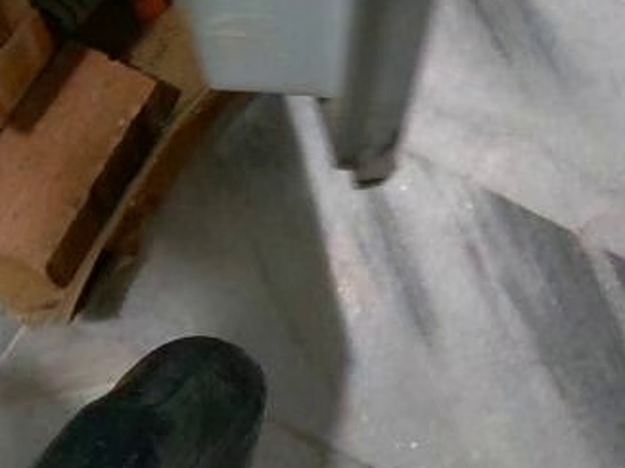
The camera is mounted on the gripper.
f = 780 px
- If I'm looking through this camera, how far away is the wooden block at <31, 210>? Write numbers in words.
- Sixty-four centimetres
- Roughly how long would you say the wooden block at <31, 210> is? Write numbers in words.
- Twenty centimetres
